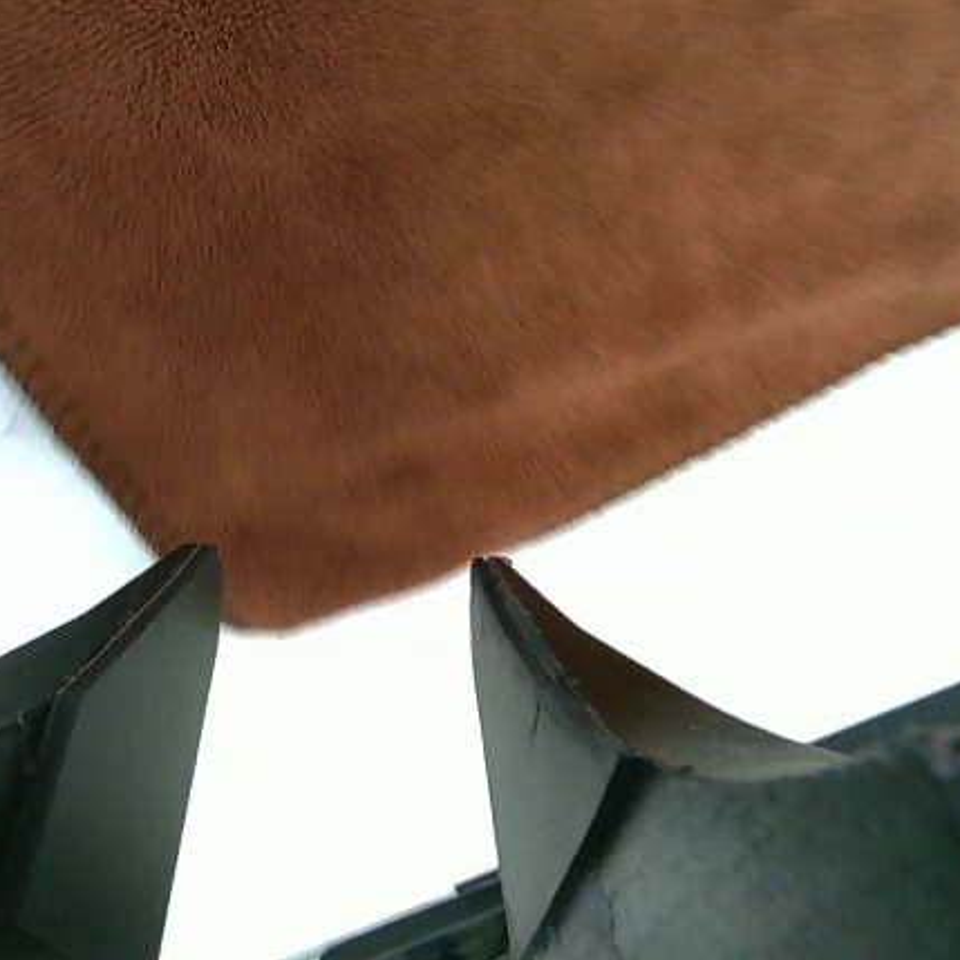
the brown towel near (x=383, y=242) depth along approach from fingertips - 0.04 m
